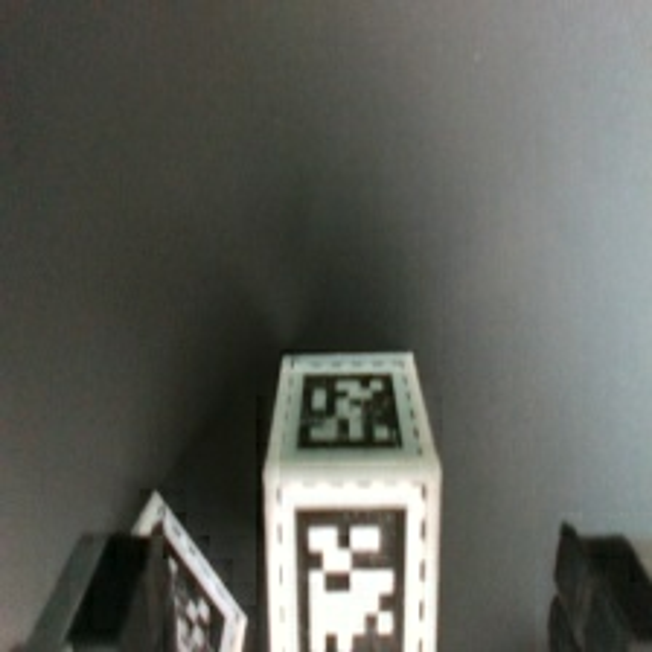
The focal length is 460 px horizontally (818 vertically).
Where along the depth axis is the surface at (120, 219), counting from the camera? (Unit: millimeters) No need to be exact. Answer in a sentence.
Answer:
The distance from the camera to the surface at (120, 219) comes out to 103 millimetres.
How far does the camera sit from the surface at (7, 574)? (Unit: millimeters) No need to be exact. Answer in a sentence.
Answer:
The distance from the camera to the surface at (7, 574) comes out to 119 millimetres.
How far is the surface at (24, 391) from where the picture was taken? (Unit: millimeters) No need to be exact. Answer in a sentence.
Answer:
Measured from the camera, the surface at (24, 391) is 110 millimetres away.
